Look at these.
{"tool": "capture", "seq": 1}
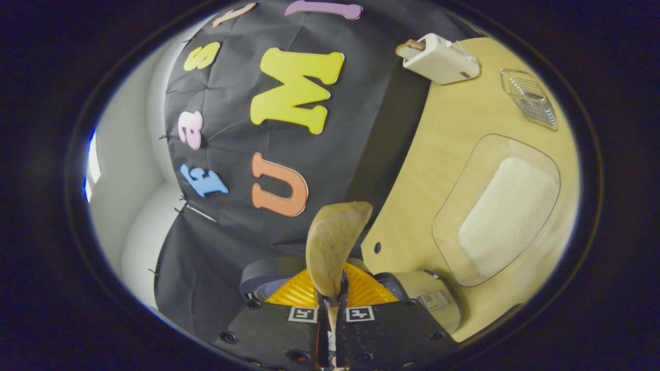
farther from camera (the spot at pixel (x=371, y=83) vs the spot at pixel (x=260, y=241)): the spot at pixel (x=260, y=241)
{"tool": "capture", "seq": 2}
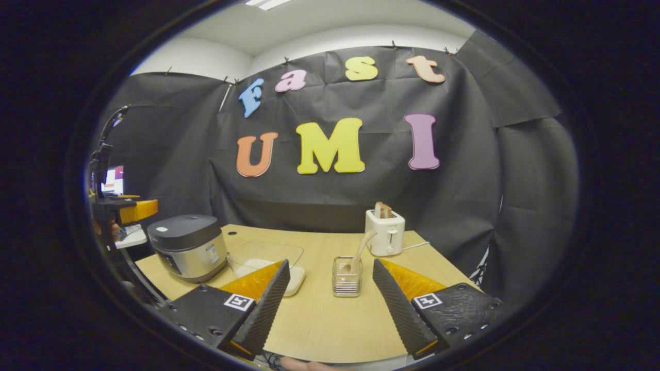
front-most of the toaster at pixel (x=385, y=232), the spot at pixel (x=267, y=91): the toaster at pixel (x=385, y=232)
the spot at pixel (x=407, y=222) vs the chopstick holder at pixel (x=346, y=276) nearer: the chopstick holder at pixel (x=346, y=276)
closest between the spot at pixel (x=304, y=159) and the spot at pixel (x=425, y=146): the spot at pixel (x=425, y=146)
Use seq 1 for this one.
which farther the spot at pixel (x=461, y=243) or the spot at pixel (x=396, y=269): the spot at pixel (x=396, y=269)
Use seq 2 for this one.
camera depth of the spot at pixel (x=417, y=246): 652 mm
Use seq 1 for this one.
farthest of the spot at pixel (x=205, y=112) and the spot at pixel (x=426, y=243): the spot at pixel (x=205, y=112)
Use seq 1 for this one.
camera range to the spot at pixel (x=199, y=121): 546 mm
